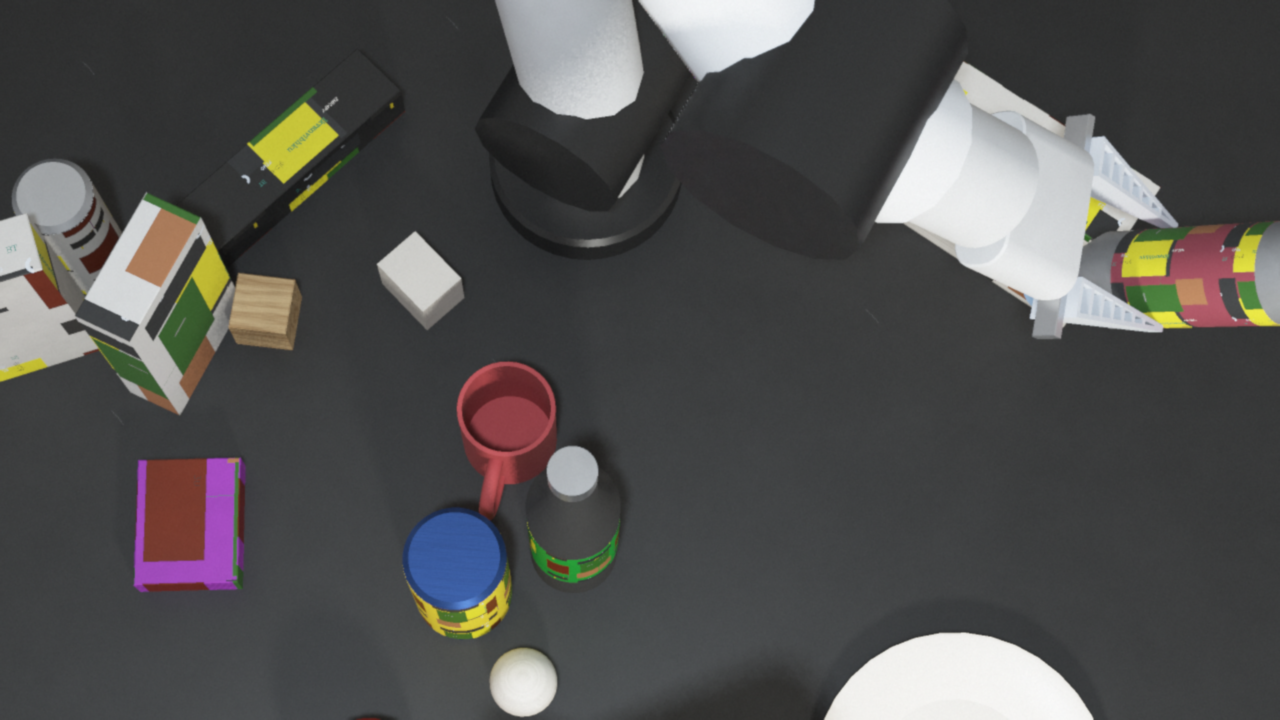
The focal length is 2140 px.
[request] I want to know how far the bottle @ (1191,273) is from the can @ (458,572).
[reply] Approx. 0.49 m.
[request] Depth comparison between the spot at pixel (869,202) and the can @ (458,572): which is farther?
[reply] The can @ (458,572).
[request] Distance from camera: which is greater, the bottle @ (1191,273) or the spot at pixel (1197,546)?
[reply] The spot at pixel (1197,546).
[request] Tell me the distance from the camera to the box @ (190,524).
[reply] Approx. 1.46 m.
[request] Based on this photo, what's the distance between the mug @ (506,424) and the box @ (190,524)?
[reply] Approx. 0.23 m.
